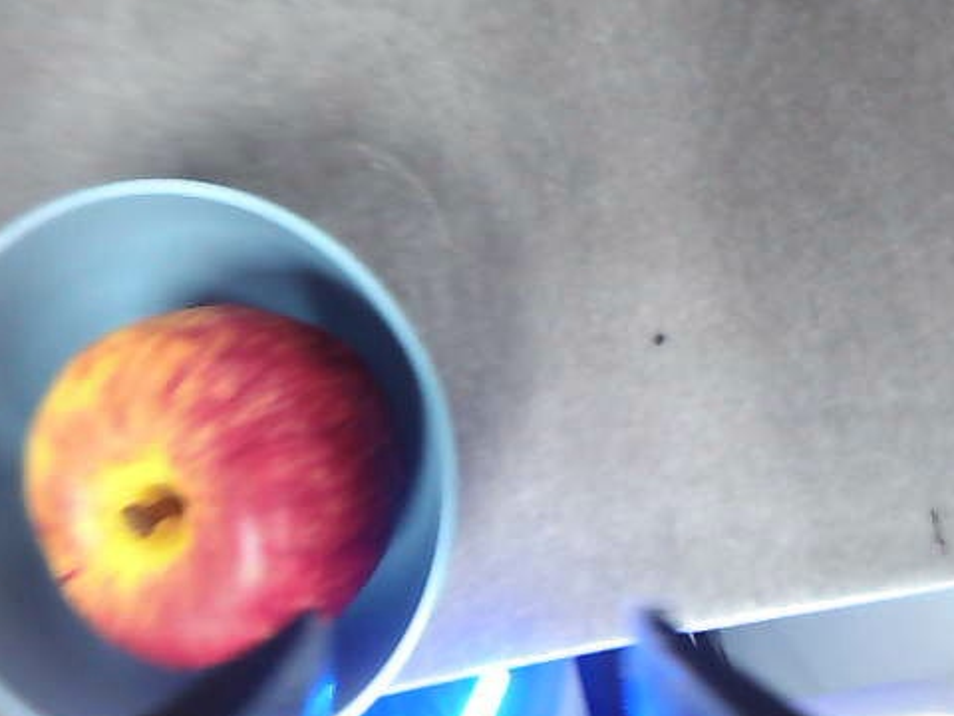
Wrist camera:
<question>I need to point straight at the blue bowl seen at (114, 255). How much left/right, how much up/down in cm? Format: JSON Positive means right and down.</question>
<answer>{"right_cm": -8.2, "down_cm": -4.2}</answer>
<question>Lateral offset, tool tip to the apple seen at (211, 468) in cm? Format: JSON Count right as positive.</question>
<answer>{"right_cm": -5.1}</answer>
<question>In its own camera frame, must the tool tip rise or drop to point straight at the apple seen at (211, 468)? Format: JSON</question>
<answer>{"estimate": "up"}</answer>
<question>How far must I push the gripper forward so the fingertips line up with the apple seen at (211, 468) in cm? Format: JSON</question>
<answer>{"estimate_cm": 4.0}</answer>
